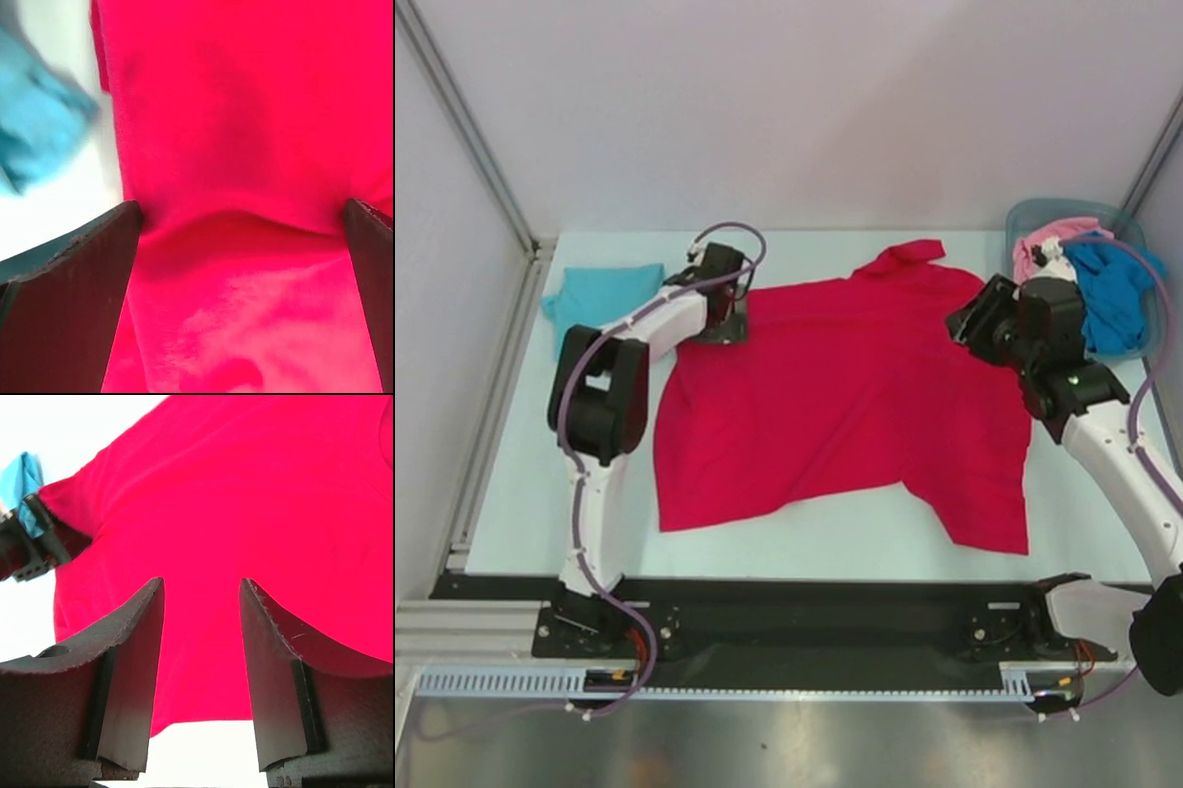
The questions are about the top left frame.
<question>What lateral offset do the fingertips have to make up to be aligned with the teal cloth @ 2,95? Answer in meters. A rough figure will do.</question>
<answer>Left 0.09 meters</answer>
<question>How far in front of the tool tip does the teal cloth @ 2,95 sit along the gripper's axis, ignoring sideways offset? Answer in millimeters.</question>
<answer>~27 millimeters</answer>
